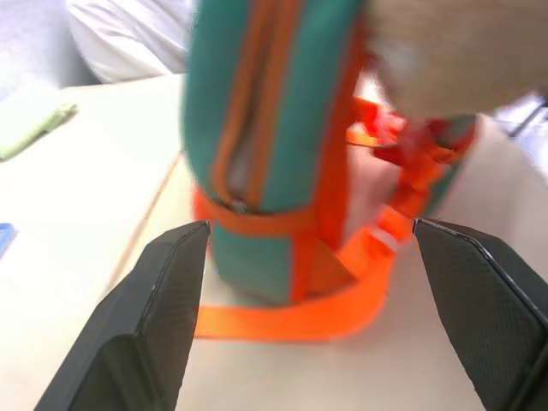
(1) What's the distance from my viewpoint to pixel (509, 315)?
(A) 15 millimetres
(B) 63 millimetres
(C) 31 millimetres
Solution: (B) 63 millimetres
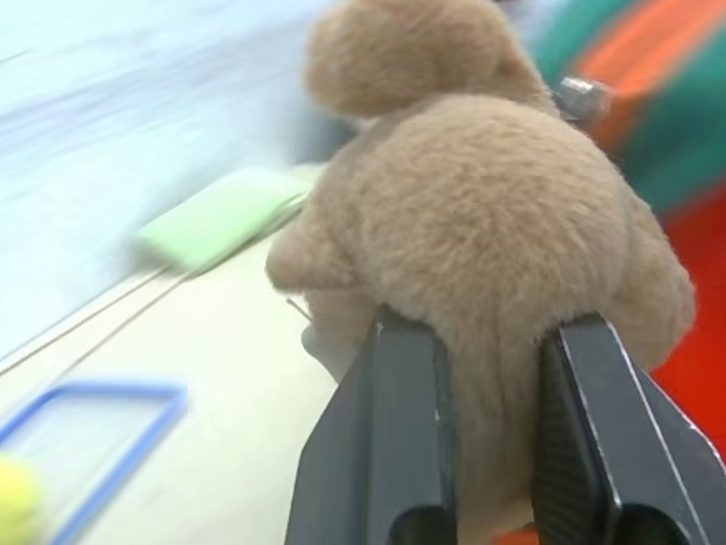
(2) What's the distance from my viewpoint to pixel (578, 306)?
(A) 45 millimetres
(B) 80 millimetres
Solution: (B) 80 millimetres
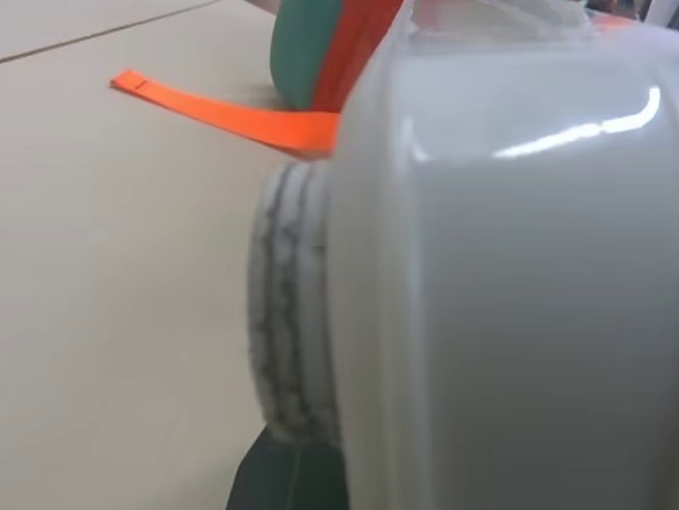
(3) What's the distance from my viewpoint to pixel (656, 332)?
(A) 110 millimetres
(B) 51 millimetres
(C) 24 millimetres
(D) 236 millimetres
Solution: (B) 51 millimetres
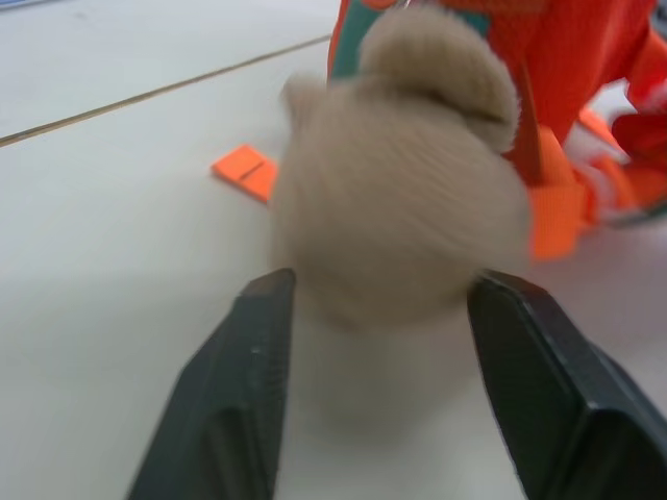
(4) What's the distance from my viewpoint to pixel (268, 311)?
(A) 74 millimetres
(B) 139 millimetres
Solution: (A) 74 millimetres
